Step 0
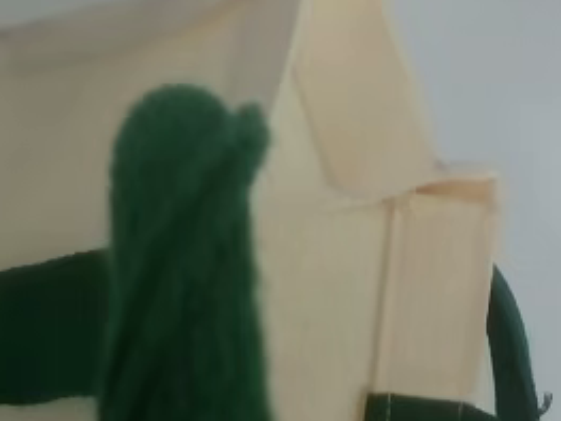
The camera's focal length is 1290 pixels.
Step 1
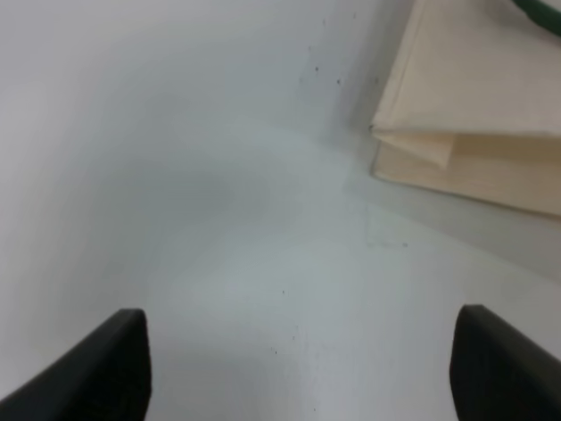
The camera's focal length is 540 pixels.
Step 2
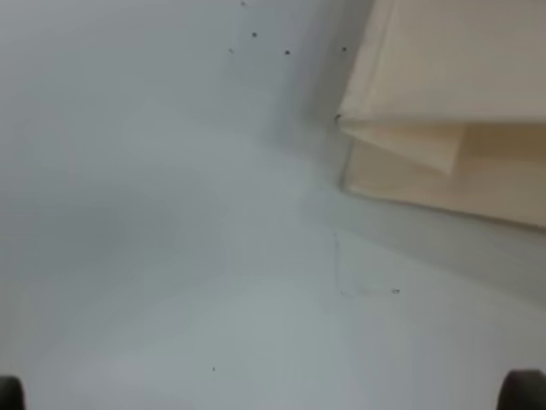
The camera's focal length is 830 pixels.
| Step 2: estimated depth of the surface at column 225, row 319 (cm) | 41 |
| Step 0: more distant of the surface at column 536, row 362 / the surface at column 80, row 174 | surface at column 536, row 362 |
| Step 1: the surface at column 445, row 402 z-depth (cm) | 35 |
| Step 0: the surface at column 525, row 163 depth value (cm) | 56 |
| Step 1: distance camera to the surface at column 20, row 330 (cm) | 38 |
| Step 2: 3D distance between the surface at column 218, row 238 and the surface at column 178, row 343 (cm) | 6 |
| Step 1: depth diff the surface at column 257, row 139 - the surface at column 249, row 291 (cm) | 7 |
